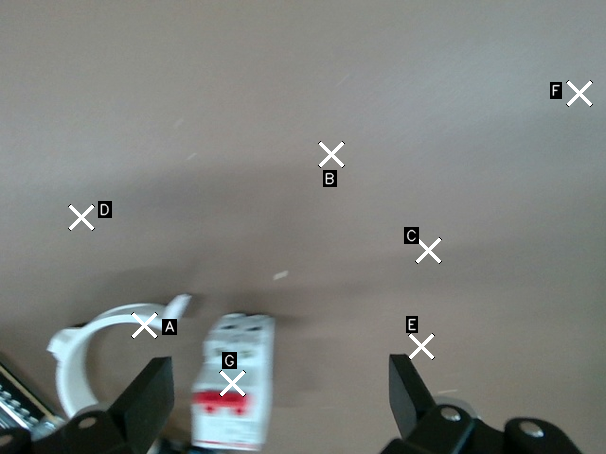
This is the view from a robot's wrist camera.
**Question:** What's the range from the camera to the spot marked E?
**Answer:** 10.6 in

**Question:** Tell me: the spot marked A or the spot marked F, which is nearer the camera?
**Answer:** the spot marked F

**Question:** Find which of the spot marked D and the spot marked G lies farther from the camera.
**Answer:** the spot marked D

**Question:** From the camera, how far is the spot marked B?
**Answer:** 9.6 in

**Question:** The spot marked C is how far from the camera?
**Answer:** 10.0 in

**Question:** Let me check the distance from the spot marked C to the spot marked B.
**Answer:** 3.7 in

